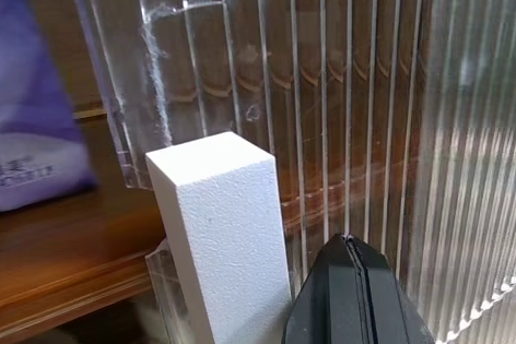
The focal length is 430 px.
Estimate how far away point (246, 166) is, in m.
0.080
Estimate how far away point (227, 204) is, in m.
0.080
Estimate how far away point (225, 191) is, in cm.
7.9
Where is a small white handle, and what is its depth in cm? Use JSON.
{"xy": [225, 248], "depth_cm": 8.1}
